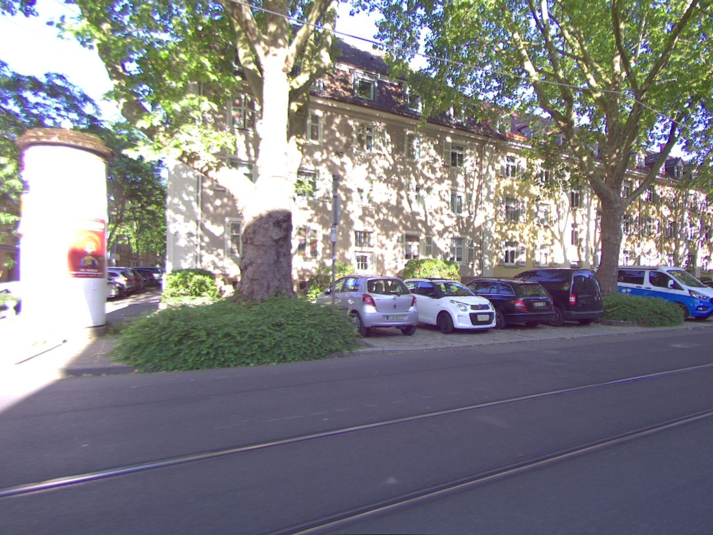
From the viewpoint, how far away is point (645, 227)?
37.8 metres

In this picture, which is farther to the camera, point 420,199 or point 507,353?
point 420,199

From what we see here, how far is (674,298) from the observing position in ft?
52.8

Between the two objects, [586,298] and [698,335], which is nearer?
[698,335]

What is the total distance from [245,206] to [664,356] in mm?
9251

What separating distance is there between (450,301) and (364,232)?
1369cm

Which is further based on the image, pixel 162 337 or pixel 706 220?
pixel 706 220

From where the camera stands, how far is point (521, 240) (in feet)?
99.6

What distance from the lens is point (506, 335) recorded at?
1093 cm

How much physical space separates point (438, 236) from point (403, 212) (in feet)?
9.36

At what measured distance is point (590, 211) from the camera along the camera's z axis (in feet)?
111

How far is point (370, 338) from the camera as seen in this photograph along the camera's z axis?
10.2 meters

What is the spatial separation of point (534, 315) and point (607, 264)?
595 centimetres

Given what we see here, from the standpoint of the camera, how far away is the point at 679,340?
1007cm

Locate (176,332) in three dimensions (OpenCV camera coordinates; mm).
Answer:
(-3065, 1073, 7756)

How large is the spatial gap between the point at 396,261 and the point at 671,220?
102 ft

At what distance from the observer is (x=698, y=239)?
4167 centimetres

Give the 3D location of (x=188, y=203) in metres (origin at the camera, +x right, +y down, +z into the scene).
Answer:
(-7.57, -2.78, 20.52)

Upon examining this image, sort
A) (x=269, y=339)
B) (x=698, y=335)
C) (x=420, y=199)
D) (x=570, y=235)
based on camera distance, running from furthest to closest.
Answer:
(x=570, y=235)
(x=420, y=199)
(x=698, y=335)
(x=269, y=339)

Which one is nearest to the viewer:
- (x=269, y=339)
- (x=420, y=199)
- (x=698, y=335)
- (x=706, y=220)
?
(x=269, y=339)

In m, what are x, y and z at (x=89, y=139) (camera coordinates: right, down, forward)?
(-5.59, -2.58, 9.68)

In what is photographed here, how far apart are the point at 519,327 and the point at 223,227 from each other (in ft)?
47.6

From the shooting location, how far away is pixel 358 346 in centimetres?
894
